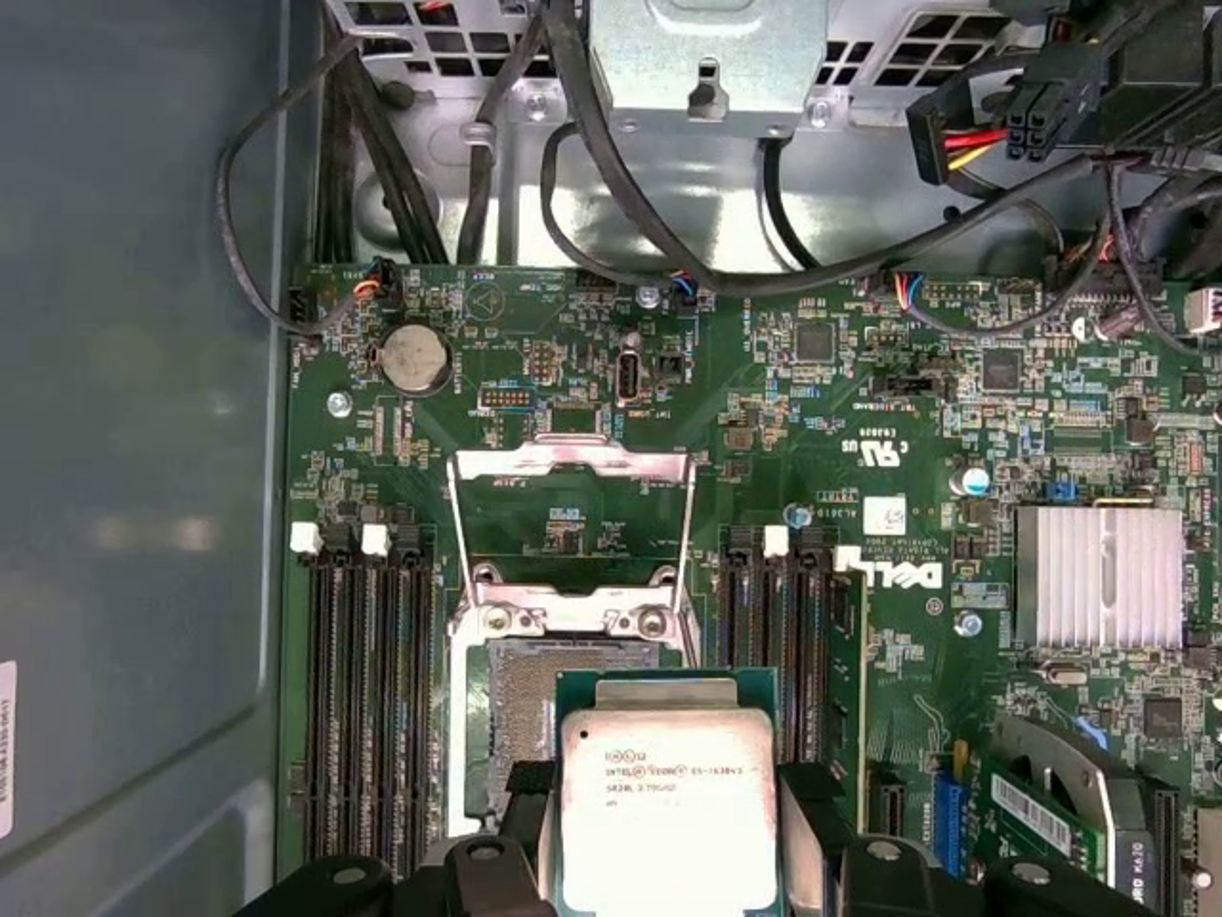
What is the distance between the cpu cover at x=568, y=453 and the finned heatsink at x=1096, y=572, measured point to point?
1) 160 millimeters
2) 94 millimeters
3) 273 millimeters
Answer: 1
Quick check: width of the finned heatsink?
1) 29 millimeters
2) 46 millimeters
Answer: 2
